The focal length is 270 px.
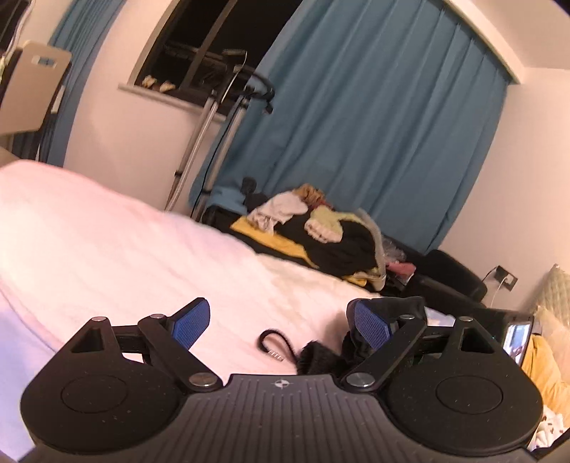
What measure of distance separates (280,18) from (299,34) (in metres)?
0.267

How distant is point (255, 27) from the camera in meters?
1.194

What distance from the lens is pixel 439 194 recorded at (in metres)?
1.608

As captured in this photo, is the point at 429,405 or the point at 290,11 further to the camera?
the point at 290,11

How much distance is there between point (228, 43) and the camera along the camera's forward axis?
122.3 cm

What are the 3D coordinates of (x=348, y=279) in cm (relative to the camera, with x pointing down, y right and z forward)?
(17.5, 28.4, 112.5)

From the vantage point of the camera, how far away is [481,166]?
152.1 centimetres

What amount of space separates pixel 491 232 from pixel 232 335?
5.767 ft

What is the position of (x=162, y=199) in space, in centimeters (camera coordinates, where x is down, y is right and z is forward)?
(-23.3, -69.6, 143.3)

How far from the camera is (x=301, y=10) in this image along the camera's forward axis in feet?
3.311

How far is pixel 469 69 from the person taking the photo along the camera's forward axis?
1230 millimetres

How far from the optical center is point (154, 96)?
1.205 m

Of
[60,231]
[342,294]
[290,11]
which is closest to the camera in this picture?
[60,231]

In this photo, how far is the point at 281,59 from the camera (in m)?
1.146

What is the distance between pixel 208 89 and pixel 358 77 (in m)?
0.809

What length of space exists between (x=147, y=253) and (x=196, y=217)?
2.676 ft

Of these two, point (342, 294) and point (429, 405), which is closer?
point (429, 405)

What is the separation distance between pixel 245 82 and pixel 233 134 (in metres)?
0.267

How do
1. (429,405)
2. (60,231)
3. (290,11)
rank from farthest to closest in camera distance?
(290,11) → (60,231) → (429,405)

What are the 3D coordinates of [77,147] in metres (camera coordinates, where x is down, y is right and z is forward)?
(-0.565, -1.272, 1.213)

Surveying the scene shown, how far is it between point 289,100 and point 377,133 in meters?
0.552

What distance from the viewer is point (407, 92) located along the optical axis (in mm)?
1290

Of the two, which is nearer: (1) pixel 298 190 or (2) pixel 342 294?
(2) pixel 342 294
